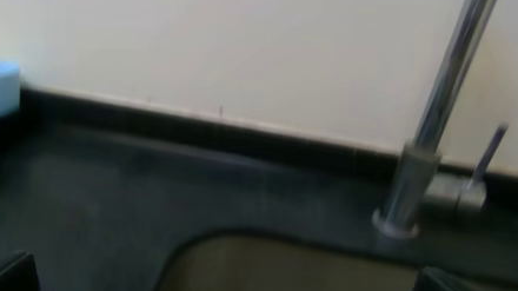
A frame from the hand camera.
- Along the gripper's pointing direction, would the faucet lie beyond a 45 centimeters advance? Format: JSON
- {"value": false}
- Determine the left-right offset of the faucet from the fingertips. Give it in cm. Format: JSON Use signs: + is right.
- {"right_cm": 18.3}
